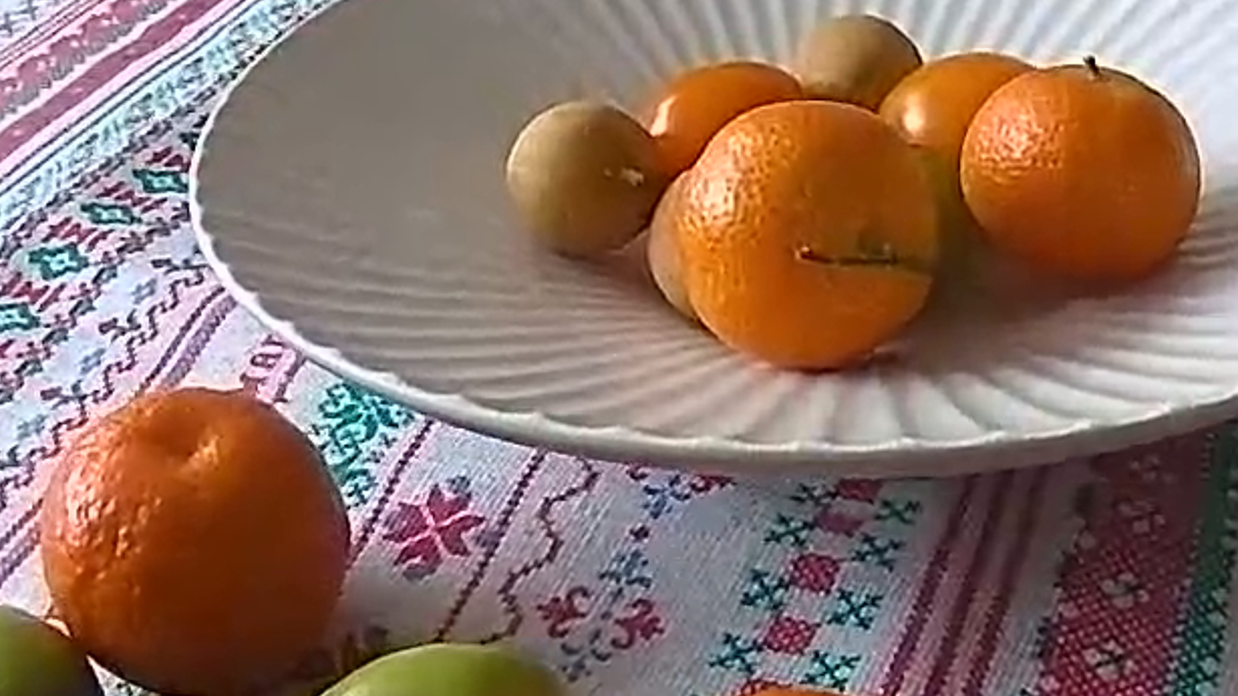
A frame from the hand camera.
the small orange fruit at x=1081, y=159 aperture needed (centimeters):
3.6
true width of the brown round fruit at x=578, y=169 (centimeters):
2.4
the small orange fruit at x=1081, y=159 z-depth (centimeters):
21.3
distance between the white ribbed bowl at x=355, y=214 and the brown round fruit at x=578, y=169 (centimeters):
3.7
